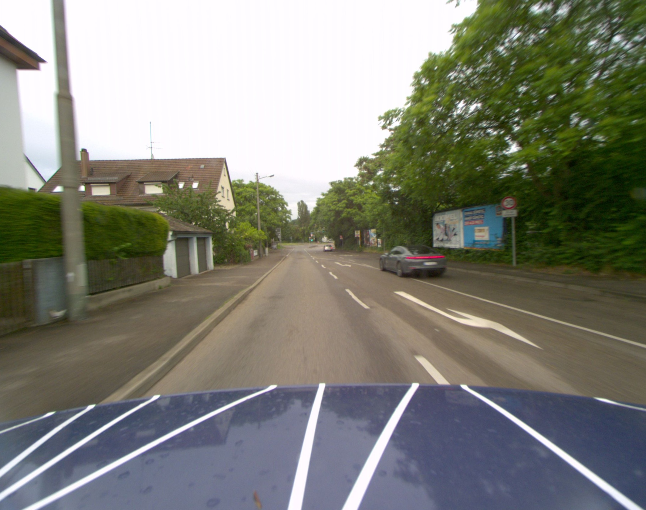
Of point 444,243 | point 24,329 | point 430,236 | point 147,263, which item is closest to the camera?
point 24,329

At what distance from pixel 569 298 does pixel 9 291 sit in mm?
12693

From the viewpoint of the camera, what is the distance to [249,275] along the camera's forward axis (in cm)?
1538

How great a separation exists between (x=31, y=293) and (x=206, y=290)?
4928 mm

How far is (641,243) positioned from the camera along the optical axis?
7.92 m

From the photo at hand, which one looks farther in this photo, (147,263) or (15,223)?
(147,263)

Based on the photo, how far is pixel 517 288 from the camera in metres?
9.51

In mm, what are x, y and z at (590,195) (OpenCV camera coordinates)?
(8214, -1844, 8439)

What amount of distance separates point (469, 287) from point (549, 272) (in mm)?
3602

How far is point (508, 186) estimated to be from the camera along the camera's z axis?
459 inches

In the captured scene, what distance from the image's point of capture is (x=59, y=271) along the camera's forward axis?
523cm

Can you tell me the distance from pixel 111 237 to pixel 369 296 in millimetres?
7204

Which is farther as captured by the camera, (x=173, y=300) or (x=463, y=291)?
(x=463, y=291)

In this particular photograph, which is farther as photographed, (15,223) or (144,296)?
(144,296)

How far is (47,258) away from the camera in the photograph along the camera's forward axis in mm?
5254

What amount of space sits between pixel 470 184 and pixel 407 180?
9.57 feet

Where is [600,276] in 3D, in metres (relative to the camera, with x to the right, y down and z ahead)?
(8.98, 0.70, 8.97)

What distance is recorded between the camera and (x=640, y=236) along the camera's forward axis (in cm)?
779

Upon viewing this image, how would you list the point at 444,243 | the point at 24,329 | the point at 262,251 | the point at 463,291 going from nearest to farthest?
the point at 24,329 < the point at 463,291 < the point at 444,243 < the point at 262,251

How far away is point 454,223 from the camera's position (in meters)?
18.2

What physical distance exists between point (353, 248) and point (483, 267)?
34941 mm

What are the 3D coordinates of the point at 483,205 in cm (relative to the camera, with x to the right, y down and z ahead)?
(885, -275, 1517)

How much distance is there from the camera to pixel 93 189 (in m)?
27.1
